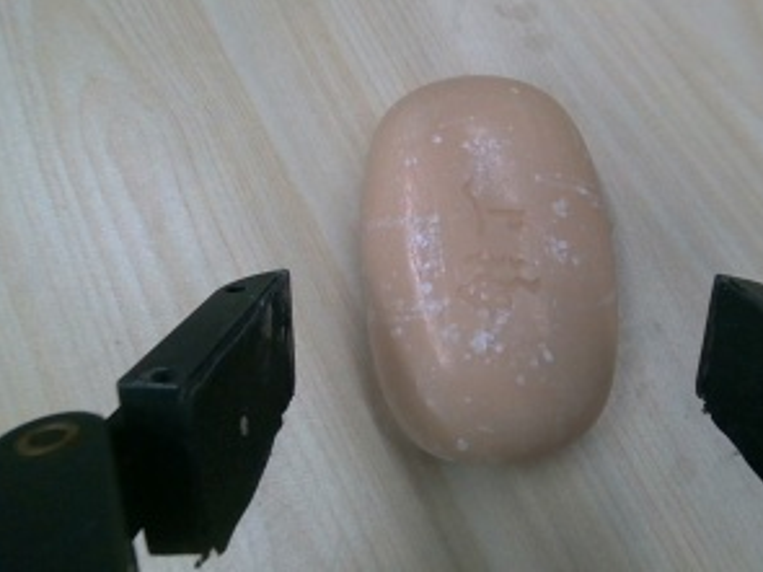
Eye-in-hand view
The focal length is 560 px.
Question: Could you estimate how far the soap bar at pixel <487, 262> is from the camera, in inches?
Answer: 5 in, roughly.

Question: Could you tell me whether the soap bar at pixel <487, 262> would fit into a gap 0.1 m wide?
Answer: Yes

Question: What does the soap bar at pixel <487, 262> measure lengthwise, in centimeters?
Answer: My estimate is 9 cm.

